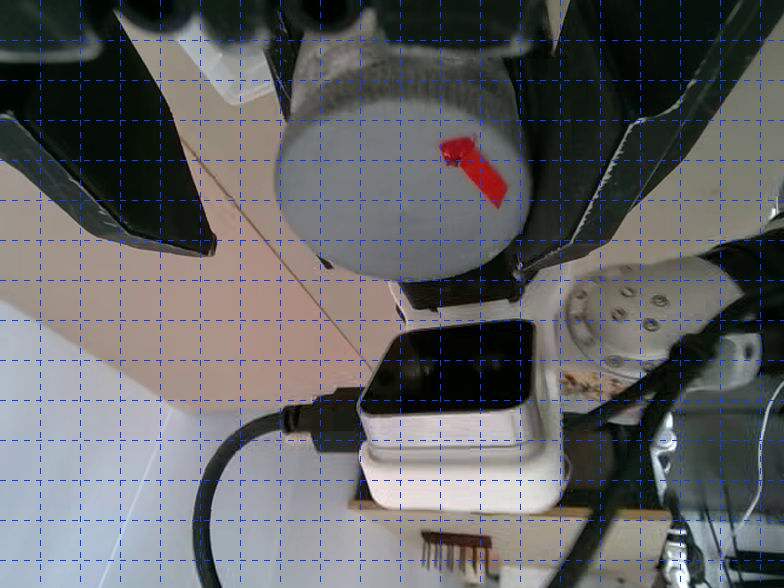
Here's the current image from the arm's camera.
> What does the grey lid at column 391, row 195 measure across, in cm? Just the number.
4.4
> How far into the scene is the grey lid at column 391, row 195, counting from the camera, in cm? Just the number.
8.5
